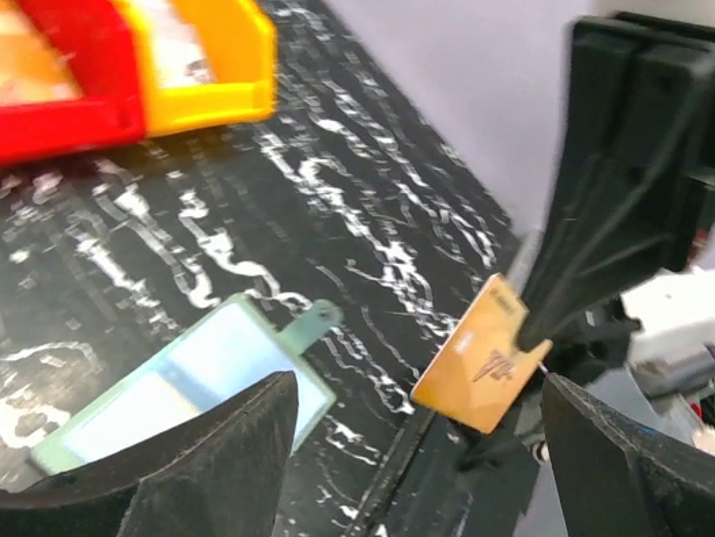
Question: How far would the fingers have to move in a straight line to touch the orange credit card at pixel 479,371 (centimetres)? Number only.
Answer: 7.0

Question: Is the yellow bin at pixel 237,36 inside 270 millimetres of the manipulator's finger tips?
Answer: No.

